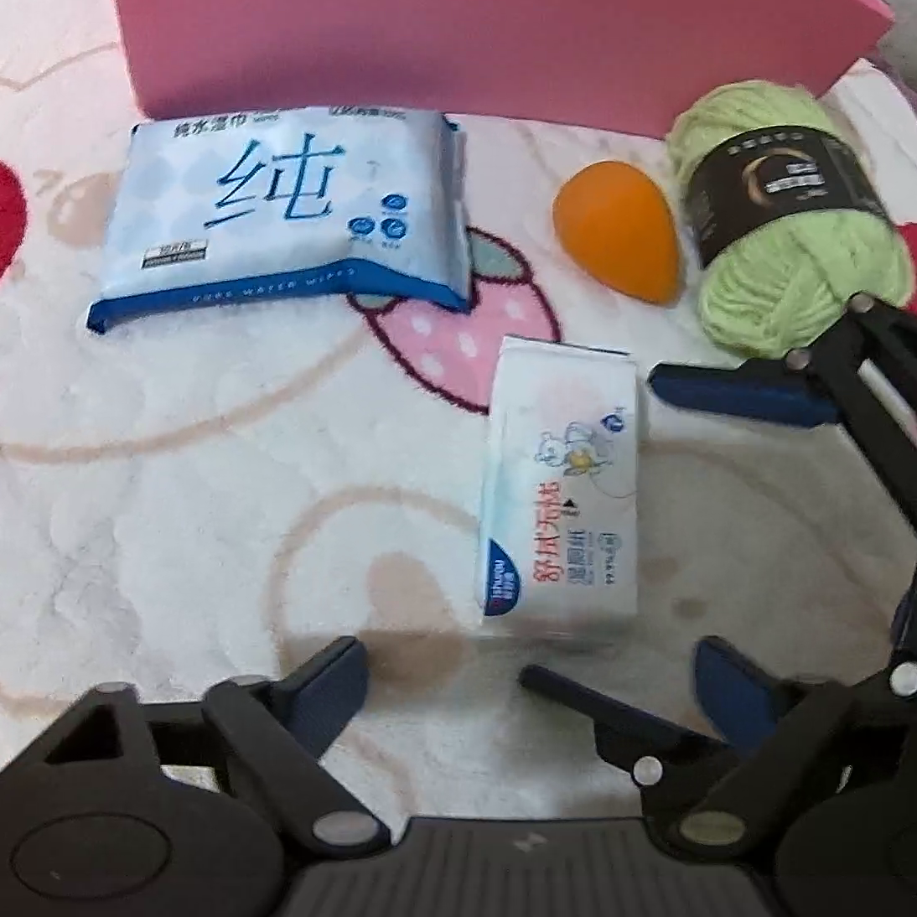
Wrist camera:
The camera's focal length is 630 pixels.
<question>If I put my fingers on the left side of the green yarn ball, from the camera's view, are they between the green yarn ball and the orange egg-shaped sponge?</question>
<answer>yes</answer>
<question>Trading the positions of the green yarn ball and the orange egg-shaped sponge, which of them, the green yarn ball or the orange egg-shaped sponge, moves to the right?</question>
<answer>the orange egg-shaped sponge</answer>
